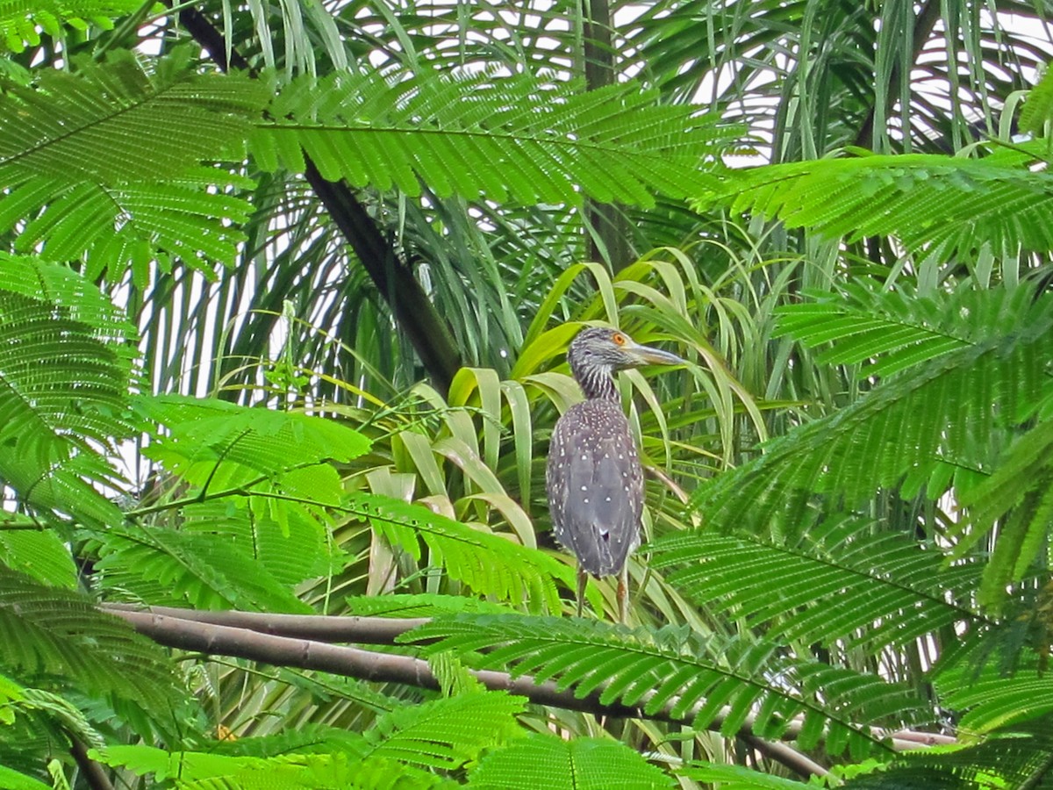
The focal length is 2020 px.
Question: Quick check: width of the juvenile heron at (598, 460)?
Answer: 0.5 feet

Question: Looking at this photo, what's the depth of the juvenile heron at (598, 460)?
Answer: 11.6 feet

